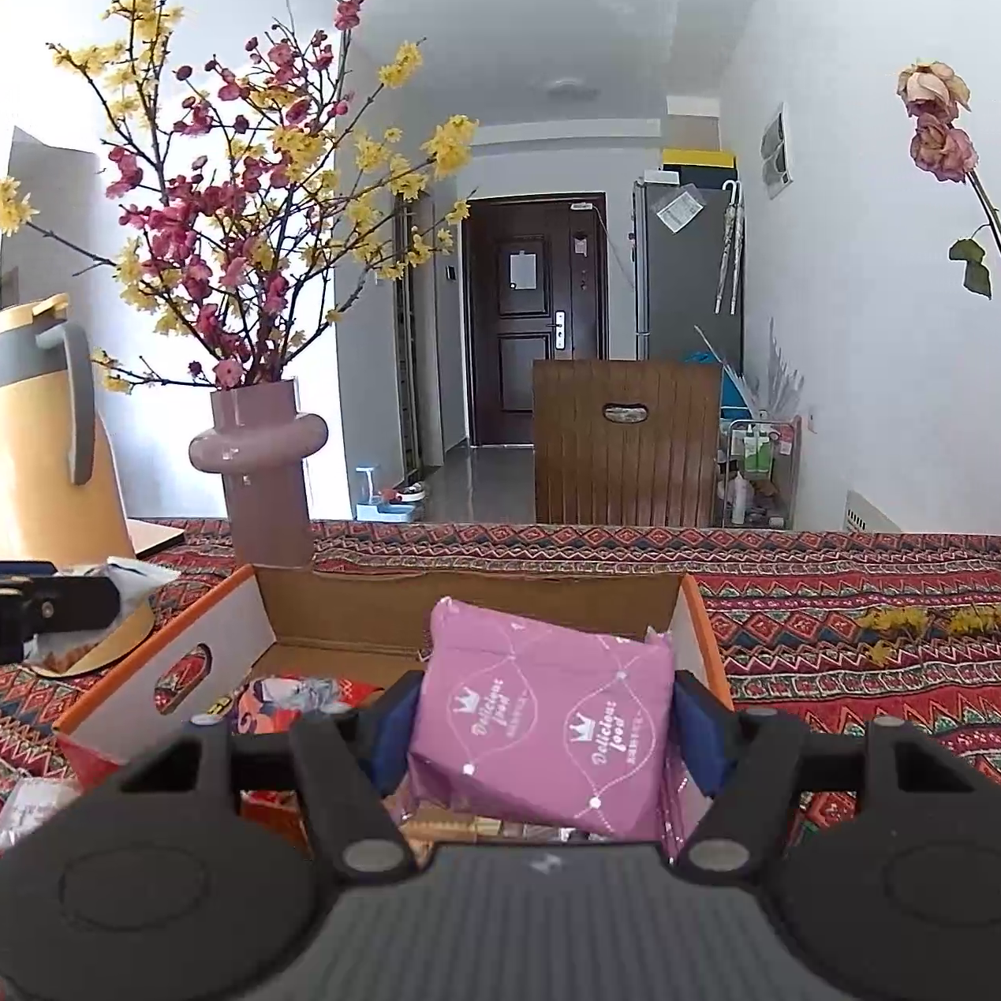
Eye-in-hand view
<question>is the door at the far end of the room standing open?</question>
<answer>no, the door is shut.</answer>
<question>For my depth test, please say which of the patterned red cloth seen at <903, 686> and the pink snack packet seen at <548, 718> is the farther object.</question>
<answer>patterned red cloth</answer>
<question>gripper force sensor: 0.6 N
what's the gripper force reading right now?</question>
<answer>0.6 N</answer>
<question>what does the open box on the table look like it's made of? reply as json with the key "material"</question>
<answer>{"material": "cardboard"}</answer>
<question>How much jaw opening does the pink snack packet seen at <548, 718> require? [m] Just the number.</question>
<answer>0.05</answer>
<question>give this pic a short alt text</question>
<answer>gripper holding a packet over an open box</answer>
